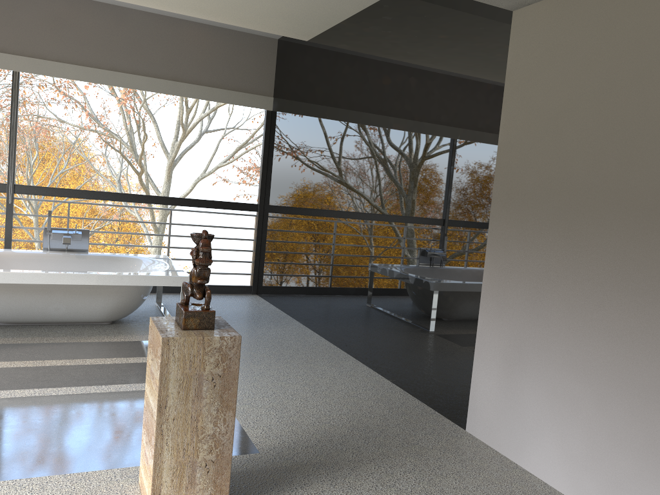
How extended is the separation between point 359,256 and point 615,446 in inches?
96.7

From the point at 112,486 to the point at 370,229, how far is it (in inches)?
103

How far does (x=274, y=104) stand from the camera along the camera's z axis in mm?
6612

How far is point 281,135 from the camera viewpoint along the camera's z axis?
20.7 ft

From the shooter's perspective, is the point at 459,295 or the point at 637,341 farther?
the point at 459,295

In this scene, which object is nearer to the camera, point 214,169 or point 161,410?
point 161,410

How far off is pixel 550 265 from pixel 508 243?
11.9 inches

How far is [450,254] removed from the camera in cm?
344

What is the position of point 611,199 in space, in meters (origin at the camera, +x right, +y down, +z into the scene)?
(1.20, -0.18, 2.43)

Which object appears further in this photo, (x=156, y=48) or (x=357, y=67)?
(x=156, y=48)

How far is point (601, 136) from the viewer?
2.50 metres

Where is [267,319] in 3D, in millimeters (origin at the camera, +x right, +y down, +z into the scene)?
(-608, 758, 5584)

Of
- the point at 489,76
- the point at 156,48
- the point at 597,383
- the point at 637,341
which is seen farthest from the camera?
the point at 156,48

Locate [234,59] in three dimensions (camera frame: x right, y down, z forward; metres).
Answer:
(-1.08, -2.05, 6.43)

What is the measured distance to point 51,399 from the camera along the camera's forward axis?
313 cm

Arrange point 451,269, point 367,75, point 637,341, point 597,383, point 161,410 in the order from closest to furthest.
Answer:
point 161,410 < point 637,341 < point 597,383 < point 451,269 < point 367,75

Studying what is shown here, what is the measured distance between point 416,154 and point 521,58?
1.03 m

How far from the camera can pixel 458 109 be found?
3436 millimetres

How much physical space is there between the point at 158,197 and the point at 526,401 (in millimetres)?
4666

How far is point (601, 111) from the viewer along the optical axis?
2.50 meters

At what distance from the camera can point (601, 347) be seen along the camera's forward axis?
244 centimetres

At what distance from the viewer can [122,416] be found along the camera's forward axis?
300 cm

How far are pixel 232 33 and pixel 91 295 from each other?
3.42 m
